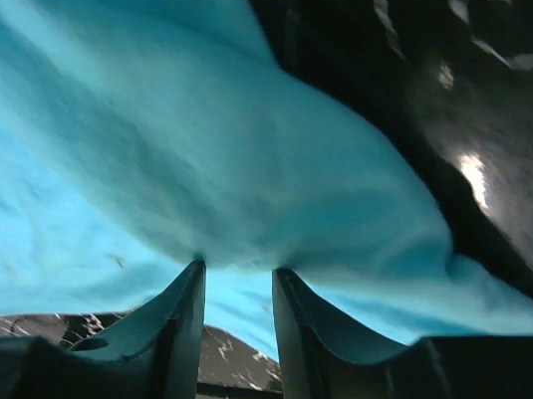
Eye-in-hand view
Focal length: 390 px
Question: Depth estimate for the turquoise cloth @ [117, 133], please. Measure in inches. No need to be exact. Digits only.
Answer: 5

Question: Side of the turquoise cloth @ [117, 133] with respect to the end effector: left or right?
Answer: left

